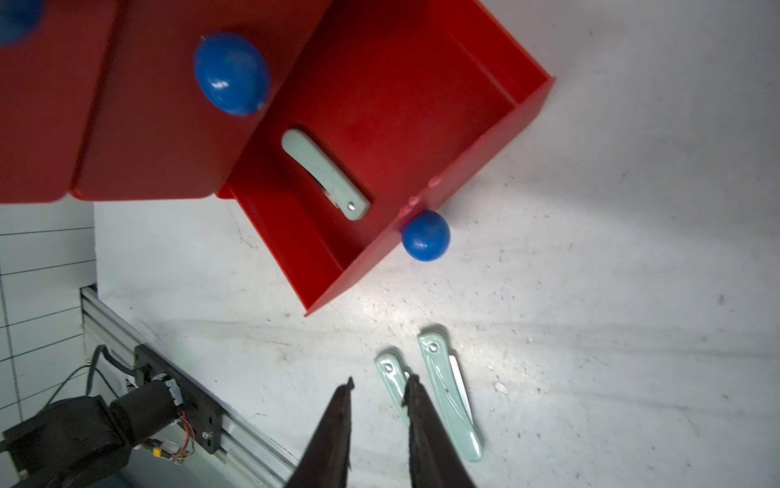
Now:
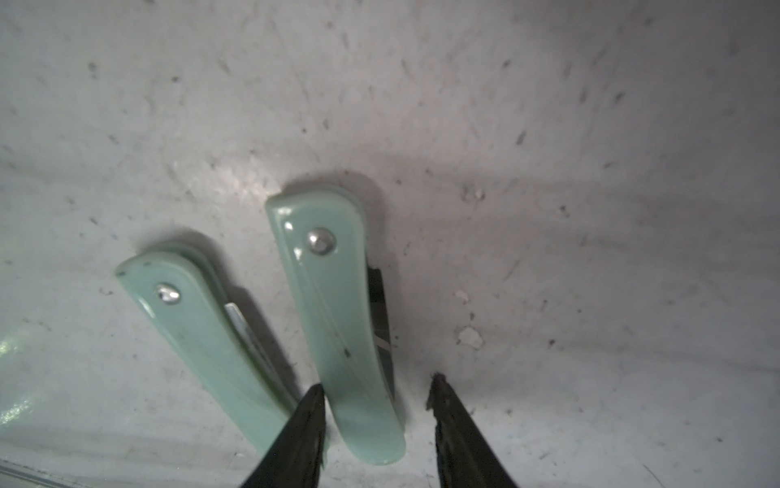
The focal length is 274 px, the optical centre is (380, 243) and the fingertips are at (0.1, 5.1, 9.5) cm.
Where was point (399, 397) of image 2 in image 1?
[480, 425]
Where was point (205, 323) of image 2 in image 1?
[399, 380]
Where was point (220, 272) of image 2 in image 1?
[402, 361]
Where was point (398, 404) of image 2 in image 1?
[479, 429]
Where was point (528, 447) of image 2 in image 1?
[563, 466]
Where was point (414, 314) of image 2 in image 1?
[474, 377]
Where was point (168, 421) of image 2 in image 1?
[377, 439]
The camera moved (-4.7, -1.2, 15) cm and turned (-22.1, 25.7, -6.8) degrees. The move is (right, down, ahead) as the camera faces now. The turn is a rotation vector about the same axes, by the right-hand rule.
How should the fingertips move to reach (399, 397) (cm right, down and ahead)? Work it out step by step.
In image 1: (480, 425)
Lens distortion: small, but non-square pixels can throw off triangulation
Estimated depth ≈ 9.7 cm
Right of the camera ≈ 0.7 cm
Down from the camera ≈ 5.1 cm
From the fingertips = (right, down, depth) - fingertips = (0.7, 5.1, 9.7) - (0.1, 5.1, 9.5) = (0.6, 0.0, 0.2) cm
Is that point where the fingertips would close? yes
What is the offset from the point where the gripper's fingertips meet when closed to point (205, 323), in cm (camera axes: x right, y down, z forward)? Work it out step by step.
In image 1: (399, 380)
Lens distortion: small, but non-square pixels can throw off triangulation
Estimated depth ≈ 7.7 cm
Right of the camera ≈ -4.9 cm
Down from the camera ≈ 2.1 cm
From the fingertips = (right, down, depth) - fingertips = (-4.9, 2.1, 7.7) - (0.1, 5.1, 9.5) = (-5.0, -3.0, -1.8) cm
Is that point where the fingertips would close? no
